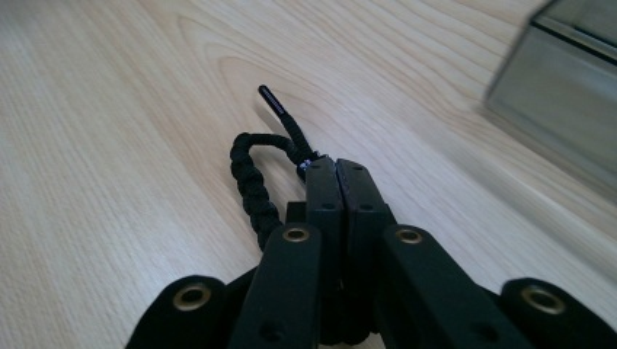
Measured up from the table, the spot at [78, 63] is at 0.00 m.
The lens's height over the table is 0.11 m.
